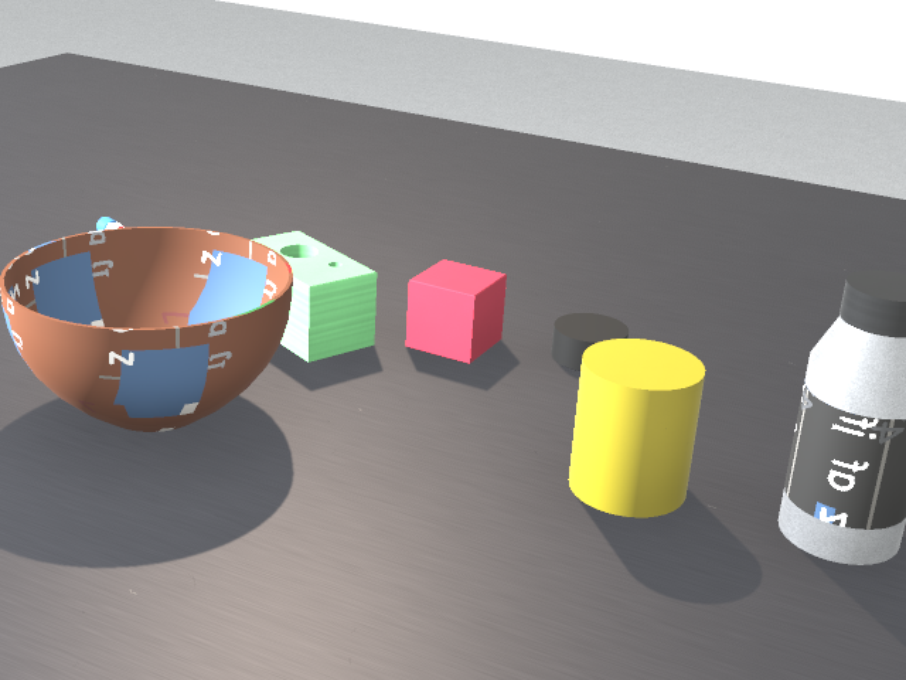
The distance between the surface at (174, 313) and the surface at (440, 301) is 12.1 centimeters.
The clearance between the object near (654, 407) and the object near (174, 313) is 12.0 centimeters.
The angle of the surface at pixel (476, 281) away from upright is 90 deg.
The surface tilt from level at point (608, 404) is 90 deg.
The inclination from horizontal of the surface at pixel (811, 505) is 90 deg.
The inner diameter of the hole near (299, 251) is 1.9 centimeters.
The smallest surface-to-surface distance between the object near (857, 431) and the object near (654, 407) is 3.5 centimeters.
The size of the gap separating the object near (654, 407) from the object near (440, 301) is 9.9 centimeters.
